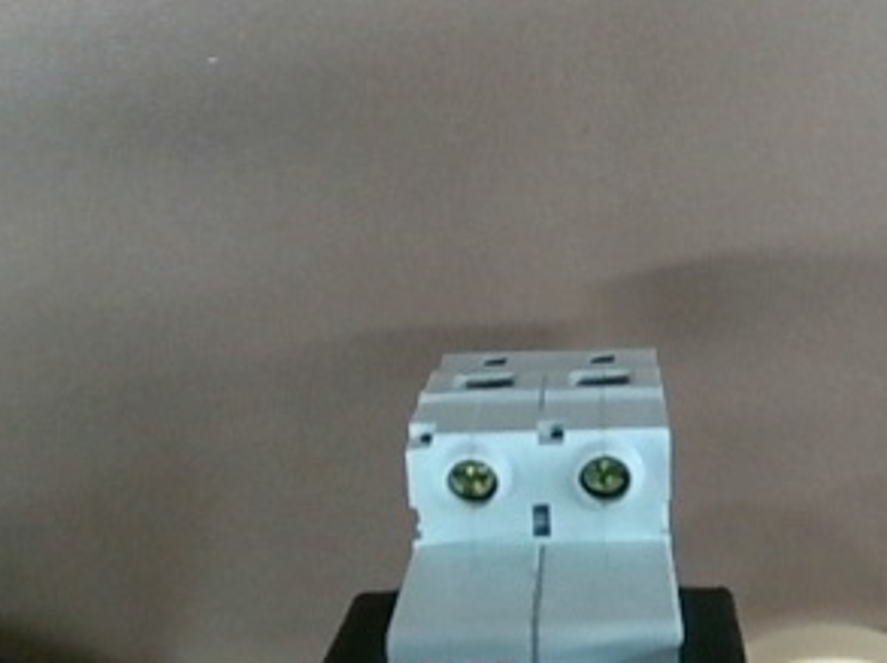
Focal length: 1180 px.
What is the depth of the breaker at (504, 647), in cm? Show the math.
Physical size ~ 3.5 cm
Endpoints: (390, 653), (683, 640)
Size in the image = sqrt((683 - 390)**2 + (653 - 640)**2) = 293 px
Depth = focal length * physical size / size in the image = 1180 * 3.5 / 293 = 14.1 cm
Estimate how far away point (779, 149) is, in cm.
21.7
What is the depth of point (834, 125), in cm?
21.5
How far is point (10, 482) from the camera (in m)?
0.241
